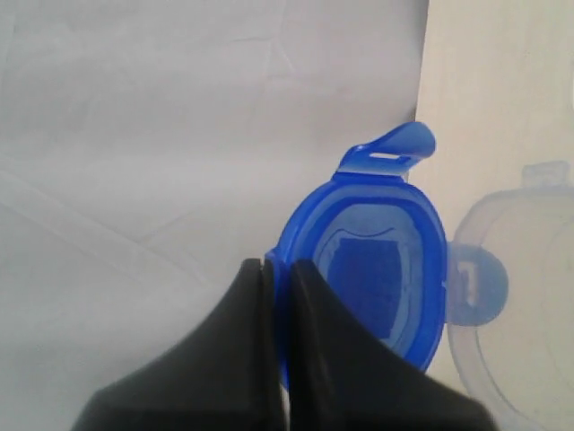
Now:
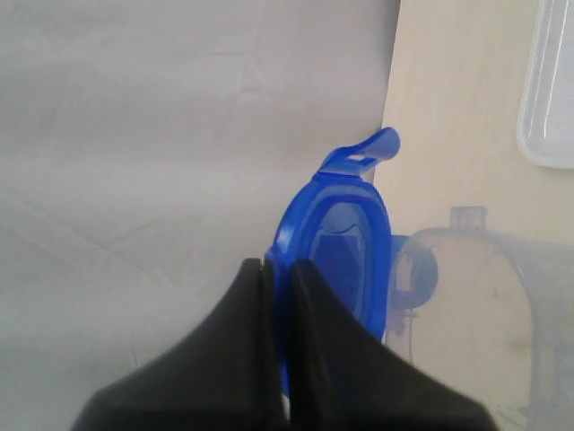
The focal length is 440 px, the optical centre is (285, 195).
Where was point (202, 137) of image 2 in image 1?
[230, 127]
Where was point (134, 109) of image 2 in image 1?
[160, 102]
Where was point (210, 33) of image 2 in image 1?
[234, 19]
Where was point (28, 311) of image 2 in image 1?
[64, 309]
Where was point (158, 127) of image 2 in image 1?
[185, 118]
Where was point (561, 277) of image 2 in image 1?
out of view
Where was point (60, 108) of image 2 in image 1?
[87, 103]
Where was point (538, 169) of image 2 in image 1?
out of view
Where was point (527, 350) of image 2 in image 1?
out of view
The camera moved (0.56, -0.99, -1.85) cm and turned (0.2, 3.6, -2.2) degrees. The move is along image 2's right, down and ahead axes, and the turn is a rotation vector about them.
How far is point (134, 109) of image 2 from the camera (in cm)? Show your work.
Match in image 1: (160, 102)
Lens distortion: small
Without the rotation = (160, 102) rotated by (-0.2, -3.6, 2.2) degrees = (133, 96)
Disparity in y = 96 - 109 = -13 px
Pixels from centre = 96 - 195 = -99 px
Depth = (focal length * move down - pixels from centre * move ahead) / disparity = (440 * (-0.99) - (-99) * (-1.85)) / (-13) = (-435.6 - 183.15) / (-13) = -618.75 / (-13) = 47.6 cm
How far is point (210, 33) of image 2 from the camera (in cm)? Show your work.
Match in image 1: (234, 19)
Lens distortion: small
Without the rotation = (234, 19) rotated by (-0.2, -3.6, 2.2) degrees = (213, 17)
Disparity in y = 17 - 33 = -16 px
Pixels from centre = 17 - 195 = -178 px
Depth = (focal length * move down - pixels from centre * move ahead) / disparity = (440 * (-0.99) - (-178) * (-1.85)) / (-16) = (-435.6 - 329.3) / (-16) = -764.9 / (-16) = 47.8 cm
